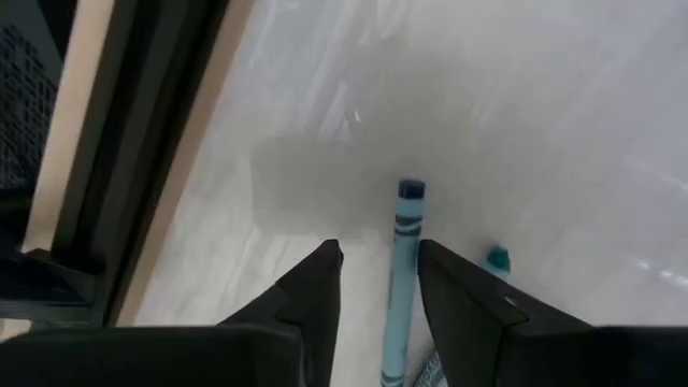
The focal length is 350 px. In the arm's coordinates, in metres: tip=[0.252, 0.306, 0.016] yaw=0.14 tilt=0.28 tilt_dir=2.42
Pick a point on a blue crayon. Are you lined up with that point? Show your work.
Blue crayon: at (403, 282)
Going straight down, the gripper lands at: (383, 246)
Gap right in the picture ≈ 0.008 m
Gap up in the picture ≈ -0.011 m
Picture right, in the arm's axes = (cos(yaw), sin(yaw)) = (cos(0.14), sin(0.14)) = (0.990, 0.140)
Picture up, in the arm's axes = (-sin(yaw), cos(yaw)) = (-0.140, 0.990)
Move = gap right × picture right + gap up × picture up = 0.008 × (0.990, 0.140) + (-0.011) × (-0.140, 0.990) = (0.009, -0.010) m
New position = tip + move = (0.252, 0.306) + (0.009, -0.010) = (0.261, 0.296) m
Distance to move = √(0.009² + (-0.010)²) = 0.013 m
Lined up (within 0.02 m)? 0.013 < 0.02, so yes
